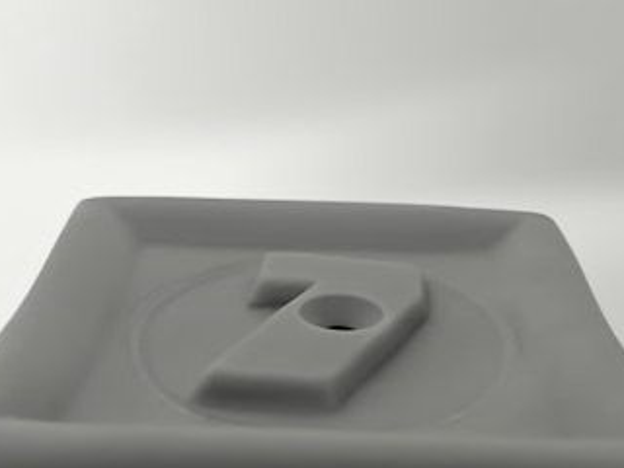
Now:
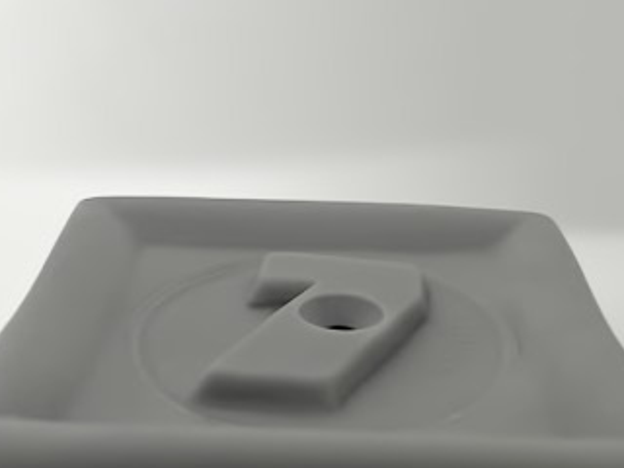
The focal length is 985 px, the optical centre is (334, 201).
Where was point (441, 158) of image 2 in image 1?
[251, 127]
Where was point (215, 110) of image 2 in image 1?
[30, 101]
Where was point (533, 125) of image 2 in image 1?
[332, 86]
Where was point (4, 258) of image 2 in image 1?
out of view
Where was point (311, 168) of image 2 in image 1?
[129, 148]
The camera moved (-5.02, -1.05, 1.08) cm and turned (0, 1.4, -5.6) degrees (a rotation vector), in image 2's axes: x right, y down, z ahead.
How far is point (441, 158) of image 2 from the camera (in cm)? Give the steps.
Match in image 1: (251, 127)
Lens distortion: small
With the camera's turn undone = (251, 127) rotated by (0, -1.4, 5.6) degrees = (234, 118)
Shift in x = 234 - 441 = -207 px
Pixels from centre = 234 - 334 = -100 px
Depth = (focal length * move right - pixels from centre * move ahead) / shift = (985 * (-5.02) - (-100) * 1.08) / (-207) = (-4944.7 - (-108)) / (-207) = -4836.7 / (-207) = 23.4 cm
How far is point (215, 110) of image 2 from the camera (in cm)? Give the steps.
Match in image 1: (30, 101)
Lens distortion: small
With the camera's turn undone = (30, 101) rotated by (0, -1.4, 5.6) degrees = (15, 70)
Shift in x = 15 - 215 = -200 px
Pixels from centre = 15 - 334 = -319 px
Depth = (focal length * move right - pixels from centre * move ahead) / shift = (985 * (-5.02) - (-319) * 1.08) / (-200) = (-4944.7 - (-344.52)) / (-200) = -4600.18 / (-200) = 23.0 cm
